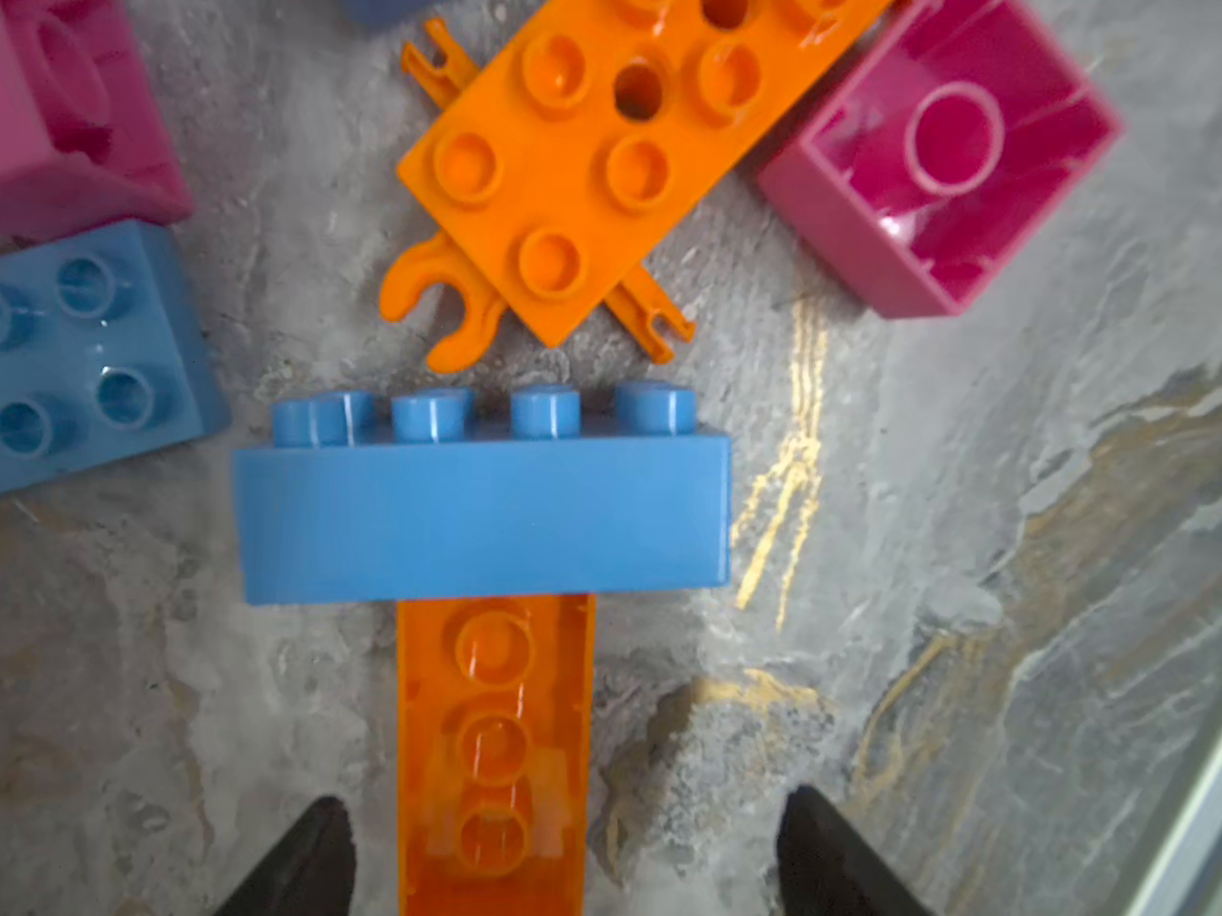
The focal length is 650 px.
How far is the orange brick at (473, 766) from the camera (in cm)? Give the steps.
True span: about 3.2 cm
Edges: (398, 766), (588, 766)
Apparent span = 588 - 398 = 190 px
Distance = focal length * true span / apparent span = 650 * 3.2 / 190 = 10.9 cm
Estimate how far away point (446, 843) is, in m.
0.113
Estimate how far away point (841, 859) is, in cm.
7.6
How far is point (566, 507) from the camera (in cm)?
8.3
